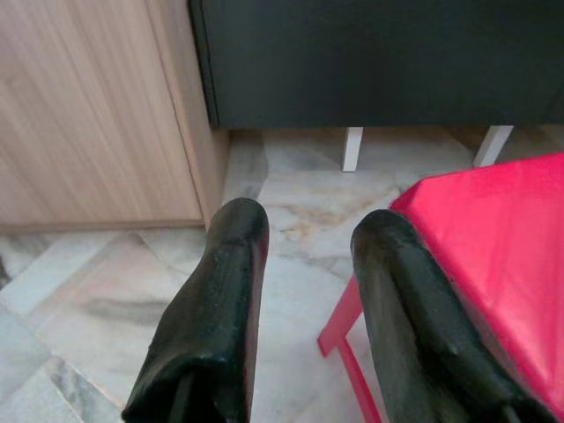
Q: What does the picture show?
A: Two dark gripper fingers reach over a pale marble-look floor, with a bright pinkish-red stool-like object on the right, a light wood-grain panel on the left and a dark piece of furniture with white legs behind.
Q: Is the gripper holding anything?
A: No, there is nothing between its fingers.
Q: what depth is the surface at (521,249) at
(in inches) Digits only.
A: 12.6
Q: Which lies at a shorter distance from the camera: the surface at (441,287) or the stool located at (493,229)?
A: surface at (441,287)
Q: Find the distance between the surface at (412,278) and the camera. (in inches) Digits only.
A: 2.7
